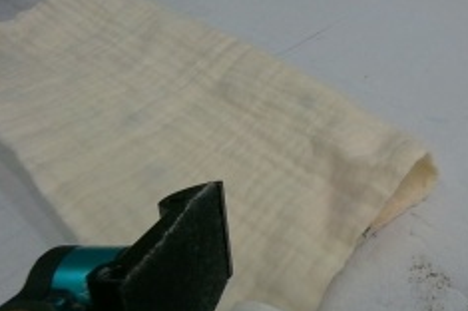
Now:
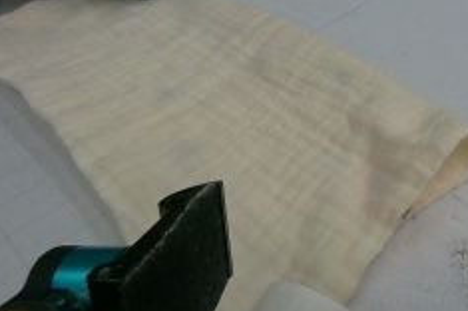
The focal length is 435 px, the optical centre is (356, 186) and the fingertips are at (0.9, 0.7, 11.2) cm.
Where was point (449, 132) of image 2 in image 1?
[405, 154]
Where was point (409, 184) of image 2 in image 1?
[368, 204]
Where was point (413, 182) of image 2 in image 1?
[372, 202]
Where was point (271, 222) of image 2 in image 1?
[236, 243]
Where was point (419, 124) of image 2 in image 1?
[378, 147]
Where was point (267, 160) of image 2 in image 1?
[232, 183]
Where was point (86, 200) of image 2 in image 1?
[49, 225]
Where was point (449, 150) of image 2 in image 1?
[405, 171]
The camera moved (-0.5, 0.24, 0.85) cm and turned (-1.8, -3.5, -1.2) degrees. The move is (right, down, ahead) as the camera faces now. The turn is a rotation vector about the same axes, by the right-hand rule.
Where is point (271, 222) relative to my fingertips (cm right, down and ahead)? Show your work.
In image 1: (236, 243)
Lens distortion: small
Corrected for the turn = (236, 243) rotated by (1.8, 3.5, 1.2) degrees = (264, 226)
Shift in x = 264 − 271 = -7 px, too small to triangulate
Depth by eye ≈ 18.3 cm
Right of the camera = (x − centre x) × depth / focal length = (271 − 356) × 18.3 / 435 = -3.6 cm
Down from the camera = (y − centre y) × depth / focal length = (222 − 186) × 18.3 / 435 = 1.5 cm
Offset = (right, down, depth) − fingertips = (-3.6, 1.5, 18.3) − (0.9, 0.7, 11.2) = (-4.5, 0.8, 7.1) cm
Between the fingers? no
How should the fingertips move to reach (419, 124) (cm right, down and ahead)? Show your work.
In image 1: (378, 147)
Lens distortion: small
Corrected for the turn = (378, 147) rotated by (1.8, 3.5, 1.2) degrees = (406, 134)
Shift in x = 406 − 419 = -13 px
Pixels from centre = 406 − 356 = 50 px
Depth = (focal length × move right − pixels from centre × move ahead) / shift = (435 × (-0.5) − 50 × 0.85) / (-13) = (-217.5 − 42.5) / (-13) = -260 / (-13) = 20.0 cm
Right of the camera = (x − centre x) × depth / focal length = (419 − 356) × 20.0 / 435 = 2.9 cm
Down from the camera = (y − centre y) × depth / focal length = (124 − 186) × 20.0 / 435 = -2.9 cm
Offset = (right, down, depth) − fingertips = (2.9, -2.9, 20.0) − (0.9, 0.7, 11.2) = (2.0, -3.6, 8.8) cm
Between the fingers? no
